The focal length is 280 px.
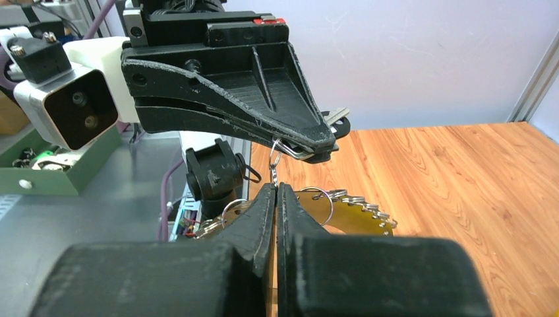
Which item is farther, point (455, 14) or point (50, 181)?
point (455, 14)

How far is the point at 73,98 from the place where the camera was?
0.16m

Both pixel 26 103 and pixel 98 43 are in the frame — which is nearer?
pixel 26 103

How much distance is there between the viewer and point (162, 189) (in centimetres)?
54.5

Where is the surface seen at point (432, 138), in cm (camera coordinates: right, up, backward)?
(37.6, 4.4, -67.8)

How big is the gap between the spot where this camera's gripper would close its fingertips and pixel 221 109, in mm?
51

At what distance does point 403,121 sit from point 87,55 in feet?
2.43

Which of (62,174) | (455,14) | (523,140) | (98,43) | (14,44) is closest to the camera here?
(14,44)

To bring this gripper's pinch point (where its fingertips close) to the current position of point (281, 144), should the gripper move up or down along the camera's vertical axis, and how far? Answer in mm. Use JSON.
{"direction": "up", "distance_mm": 24}

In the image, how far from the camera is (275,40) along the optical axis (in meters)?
0.17

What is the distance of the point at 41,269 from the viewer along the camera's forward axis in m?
0.45

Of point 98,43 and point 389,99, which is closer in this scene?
point 98,43

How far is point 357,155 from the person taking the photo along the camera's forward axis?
0.64 metres

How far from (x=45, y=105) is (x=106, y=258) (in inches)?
6.35

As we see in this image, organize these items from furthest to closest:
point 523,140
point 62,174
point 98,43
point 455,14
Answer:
point 523,140 → point 455,14 → point 62,174 → point 98,43

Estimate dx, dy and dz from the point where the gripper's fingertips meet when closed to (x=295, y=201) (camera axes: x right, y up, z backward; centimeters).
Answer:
(1.4, 0.0, 3.6)

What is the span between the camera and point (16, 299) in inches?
16.17

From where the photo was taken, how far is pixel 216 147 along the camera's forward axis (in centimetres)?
43.6

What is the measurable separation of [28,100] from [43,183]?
1.699 feet

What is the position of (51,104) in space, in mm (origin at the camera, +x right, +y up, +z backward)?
(-122, 29, -152)

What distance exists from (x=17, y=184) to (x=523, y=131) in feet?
3.69

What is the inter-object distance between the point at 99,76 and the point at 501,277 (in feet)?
1.80

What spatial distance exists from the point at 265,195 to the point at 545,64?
86.9 centimetres

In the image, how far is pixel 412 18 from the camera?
60.3cm

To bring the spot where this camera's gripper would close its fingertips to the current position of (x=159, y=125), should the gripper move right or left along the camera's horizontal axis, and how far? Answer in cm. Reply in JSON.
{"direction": "left", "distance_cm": 6.8}

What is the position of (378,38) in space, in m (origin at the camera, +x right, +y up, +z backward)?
(0.226, 0.263, -0.628)

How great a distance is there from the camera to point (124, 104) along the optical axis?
0.617 ft
